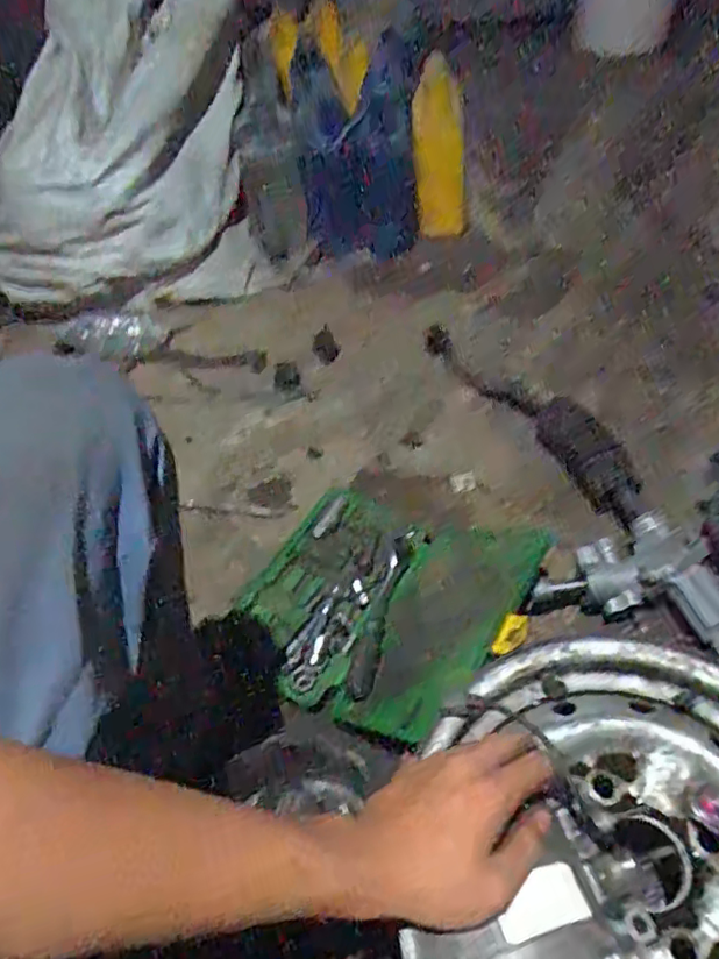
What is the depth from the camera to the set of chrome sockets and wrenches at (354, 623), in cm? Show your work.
Edges: (411, 530), (357, 699)
True size across the view ≈ 20.4 cm
Size in pixels = √((411 − 357)² + (699 − 530)²) = 177 px
Focal length ≈ 690 px
Depth = focal length × true size ÷ size in pixels = 690 × 20.4 ÷ 177 = 79.5 cm
